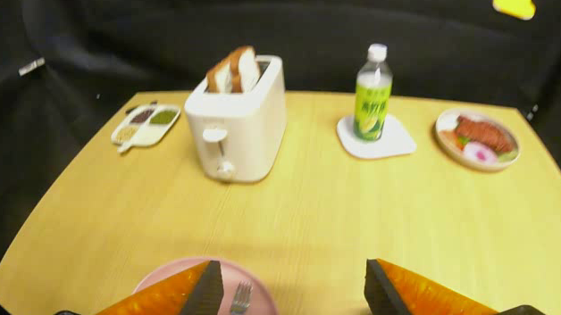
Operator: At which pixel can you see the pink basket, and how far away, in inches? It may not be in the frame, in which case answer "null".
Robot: null
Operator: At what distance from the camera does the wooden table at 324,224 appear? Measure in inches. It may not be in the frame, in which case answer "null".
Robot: 16.5 inches.
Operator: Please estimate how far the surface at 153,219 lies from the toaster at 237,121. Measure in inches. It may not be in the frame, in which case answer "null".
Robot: 9.1 inches.
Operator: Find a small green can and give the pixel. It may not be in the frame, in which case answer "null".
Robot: null
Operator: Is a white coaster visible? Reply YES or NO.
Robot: YES.
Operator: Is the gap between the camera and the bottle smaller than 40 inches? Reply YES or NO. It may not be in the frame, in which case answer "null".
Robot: YES.
